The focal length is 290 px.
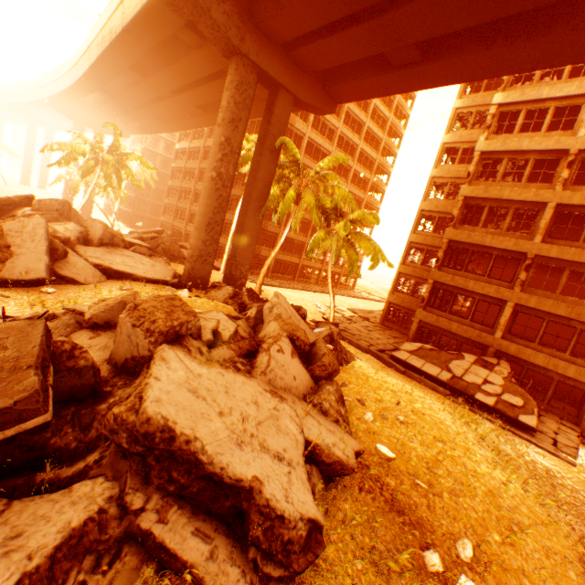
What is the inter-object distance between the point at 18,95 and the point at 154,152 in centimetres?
2328

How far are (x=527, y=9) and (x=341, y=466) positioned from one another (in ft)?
54.2

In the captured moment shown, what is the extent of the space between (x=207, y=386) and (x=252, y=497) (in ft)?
5.49

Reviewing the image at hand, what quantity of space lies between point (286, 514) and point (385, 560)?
2399 millimetres

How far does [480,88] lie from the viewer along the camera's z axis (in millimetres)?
27188

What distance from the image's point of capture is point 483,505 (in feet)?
23.7

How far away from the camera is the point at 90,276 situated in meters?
14.0

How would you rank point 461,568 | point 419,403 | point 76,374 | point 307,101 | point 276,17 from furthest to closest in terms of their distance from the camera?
point 307,101 > point 276,17 > point 419,403 > point 461,568 > point 76,374

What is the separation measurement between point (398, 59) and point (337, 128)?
23807 millimetres

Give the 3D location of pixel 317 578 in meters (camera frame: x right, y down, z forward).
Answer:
(0.33, 3.76, 3.85)

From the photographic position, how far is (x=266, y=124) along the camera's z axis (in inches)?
730

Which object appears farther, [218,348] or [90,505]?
[218,348]

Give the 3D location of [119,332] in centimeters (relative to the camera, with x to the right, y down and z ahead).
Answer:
(-360, 83, 608)

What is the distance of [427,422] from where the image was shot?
9.99 m

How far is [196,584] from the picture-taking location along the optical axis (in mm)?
3301

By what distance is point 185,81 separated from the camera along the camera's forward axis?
2470cm

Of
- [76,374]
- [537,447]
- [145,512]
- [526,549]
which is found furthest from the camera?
[537,447]

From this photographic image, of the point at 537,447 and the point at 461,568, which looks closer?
the point at 461,568

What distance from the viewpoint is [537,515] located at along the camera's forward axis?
790cm

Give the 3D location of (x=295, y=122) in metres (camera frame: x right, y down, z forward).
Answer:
(0.36, -19.29, 33.09)

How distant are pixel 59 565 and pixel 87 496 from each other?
60cm

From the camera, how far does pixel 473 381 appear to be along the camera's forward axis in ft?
52.2

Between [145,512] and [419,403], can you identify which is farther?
[419,403]
